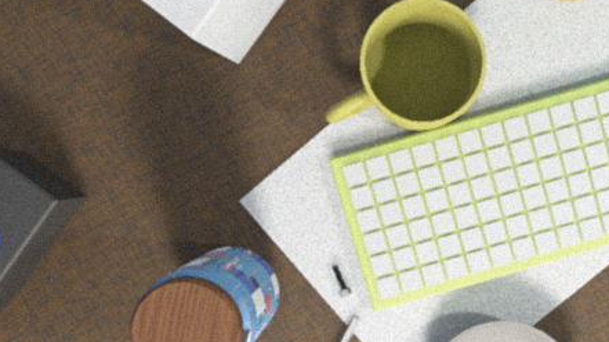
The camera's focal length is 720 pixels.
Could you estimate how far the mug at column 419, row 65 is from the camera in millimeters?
581 millimeters
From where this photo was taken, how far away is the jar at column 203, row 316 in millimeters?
470 millimeters
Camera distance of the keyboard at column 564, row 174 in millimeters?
558 millimeters
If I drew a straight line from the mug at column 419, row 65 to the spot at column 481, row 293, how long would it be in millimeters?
194 millimeters
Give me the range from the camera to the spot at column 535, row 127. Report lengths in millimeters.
558 millimeters
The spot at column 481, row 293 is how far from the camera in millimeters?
583 millimeters
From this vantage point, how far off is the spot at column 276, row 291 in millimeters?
590 millimeters
